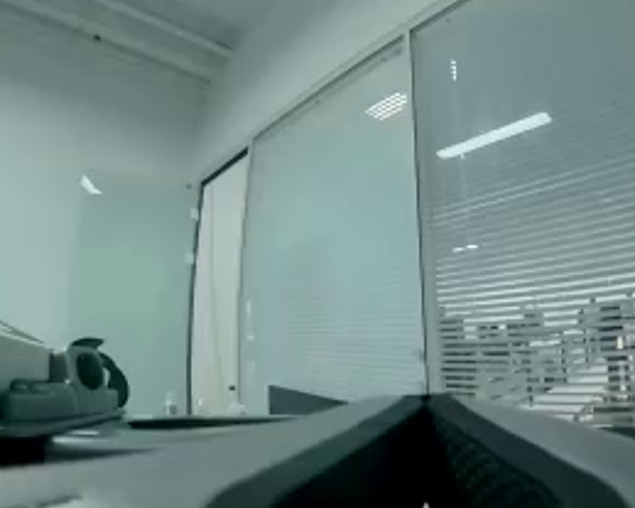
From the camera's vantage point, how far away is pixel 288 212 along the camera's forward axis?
5.521 feet

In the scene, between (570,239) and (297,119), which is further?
(297,119)

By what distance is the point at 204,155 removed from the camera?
8.745 feet

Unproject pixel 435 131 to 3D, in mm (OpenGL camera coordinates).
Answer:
(353, 380, -1061)

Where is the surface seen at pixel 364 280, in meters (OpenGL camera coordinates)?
(0.151, -0.091, -1.236)

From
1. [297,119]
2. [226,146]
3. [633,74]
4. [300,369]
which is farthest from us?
[226,146]

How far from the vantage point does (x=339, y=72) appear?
1493 millimetres

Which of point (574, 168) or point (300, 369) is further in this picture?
point (300, 369)

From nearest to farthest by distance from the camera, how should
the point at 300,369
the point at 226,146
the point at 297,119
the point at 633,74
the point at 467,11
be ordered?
the point at 633,74 < the point at 467,11 < the point at 300,369 < the point at 297,119 < the point at 226,146

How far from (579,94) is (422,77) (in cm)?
56.4

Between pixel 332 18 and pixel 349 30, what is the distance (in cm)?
22.7

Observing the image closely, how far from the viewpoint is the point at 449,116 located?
3.351 feet

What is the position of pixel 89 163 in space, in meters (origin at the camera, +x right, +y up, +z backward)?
(-1.556, 0.557, -2.417)

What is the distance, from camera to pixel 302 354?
145.8 cm

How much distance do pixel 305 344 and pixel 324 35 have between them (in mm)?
1423

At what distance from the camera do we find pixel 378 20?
4.403ft

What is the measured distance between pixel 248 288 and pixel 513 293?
1335mm

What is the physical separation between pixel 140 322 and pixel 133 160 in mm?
1082

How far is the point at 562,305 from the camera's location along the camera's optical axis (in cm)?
70.8

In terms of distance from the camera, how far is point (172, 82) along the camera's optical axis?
279.7 cm

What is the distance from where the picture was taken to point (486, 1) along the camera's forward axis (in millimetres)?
938

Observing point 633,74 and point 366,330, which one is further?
point 366,330

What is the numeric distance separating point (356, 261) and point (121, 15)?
2.624m
